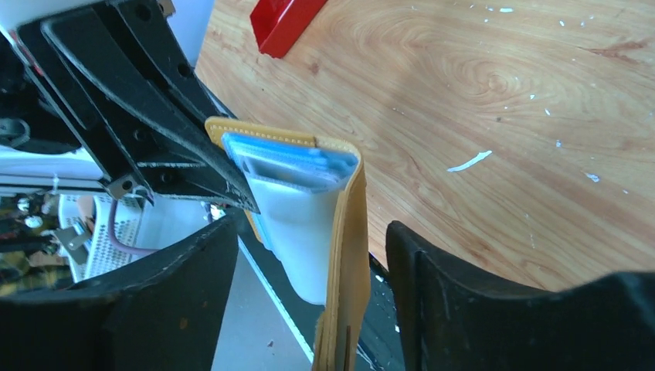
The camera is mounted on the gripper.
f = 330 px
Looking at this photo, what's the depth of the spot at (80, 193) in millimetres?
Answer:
about 680 millimetres
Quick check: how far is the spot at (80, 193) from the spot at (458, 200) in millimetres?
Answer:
about 746 millimetres
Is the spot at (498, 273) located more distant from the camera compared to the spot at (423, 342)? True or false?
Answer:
true
